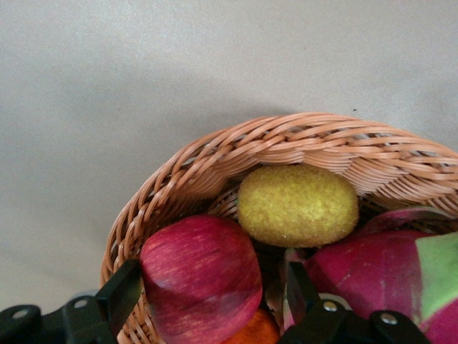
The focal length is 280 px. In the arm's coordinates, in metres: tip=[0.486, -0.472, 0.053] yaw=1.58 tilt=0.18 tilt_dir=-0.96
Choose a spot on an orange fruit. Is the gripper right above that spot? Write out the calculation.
Orange fruit: pixel (251, 332)
Going straight down, the gripper lands at: (213, 280)
Gap right in the image ≈ 0.022 m
Gap up in the image ≈ -0.036 m
Image right, in the arm's axes = (cos(yaw), sin(yaw)) = (cos(1.58), sin(1.58)) = (-0.009, 1.000)
Image up, in the arm's axes = (-sin(yaw), cos(yaw)) = (-1.000, -0.009)
Move = gap right × image right + gap up × image up = 0.022 × (-0.009, 1.000) + (-0.036) × (-1.000, -0.009) = (0.036, 0.022) m
New position = tip + move = (0.486, -0.472) + (0.036, 0.022) = (0.522, -0.450) m
Length of the move = √(0.036² + 0.022²) = 0.042 m
Lined up (within 0.02 m)? 0.042 ≥ 0.02, so no
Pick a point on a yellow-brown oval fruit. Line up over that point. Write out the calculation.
Yellow-brown oval fruit: pixel (298, 206)
Going straight down, the gripper lands at: (213, 280)
Gap right in the image ≈ 0.047 m
Gap up in the image ≈ 0.050 m
Image right, in the arm's axes = (cos(yaw), sin(yaw)) = (cos(1.58), sin(1.58)) = (-0.009, 1.000)
Image up, in the arm's axes = (-sin(yaw), cos(yaw)) = (-1.000, -0.009)
Move = gap right × image right + gap up × image up = 0.047 × (-0.009, 1.000) + 0.050 × (-1.000, -0.009) = (-0.050, 0.047) m
New position = tip + move = (0.486, -0.472) + (-0.050, 0.047) = (0.436, -0.425) m
Length of the move = √((-0.050)² + 0.047²) = 0.069 m
Already lined up (within 0.02 m)? 0.069 ≥ 0.02, so no
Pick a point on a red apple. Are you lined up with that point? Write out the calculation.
Red apple: pixel (201, 276)
Going straight down, the gripper lands at: (213, 280)
Gap right in the image ≈ 0.000 m
Gap up in the image ≈ 0.018 m
Image right, in the arm's axes = (cos(yaw), sin(yaw)) = (cos(1.58), sin(1.58)) = (-0.009, 1.000)
Image up, in the arm's axes = (-sin(yaw), cos(yaw)) = (-1.000, -0.009)
Move = gap right × image right + gap up × image up = 0.000 × (-0.009, 1.000) + 0.018 × (-1.000, -0.009) = (-0.018, 0.000) m
New position = tip + move = (0.486, -0.472) + (-0.018, 0.000) = (0.468, -0.472) m
Length of the move = √((-0.018)² + 0.000²) = 0.018 m
Lined up (within 0.02 m)? 0.018 < 0.02, so yes
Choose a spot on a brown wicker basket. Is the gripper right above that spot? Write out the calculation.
Brown wicker basket: pixel (301, 136)
Going straight down, the gripper lands at: (213, 280)
Gap right in the image ≈ 0.049 m
Gap up in the image ≈ 0.085 m
Image right, in the arm's axes = (cos(yaw), sin(yaw)) = (cos(1.58), sin(1.58)) = (-0.009, 1.000)
Image up, in the arm's axes = (-sin(yaw), cos(yaw)) = (-1.000, -0.009)
Move = gap right × image right + gap up × image up = 0.049 × (-0.009, 1.000) + 0.085 × (-1.000, -0.009) = (-0.085, 0.048) m
New position = tip + move = (0.486, -0.472) + (-0.085, 0.048) = (0.401, -0.424) m
Length of the move = √((-0.085)² + 0.048²) = 0.098 m
Lined up (within 0.02 m)? 0.098 ≥ 0.02, so no
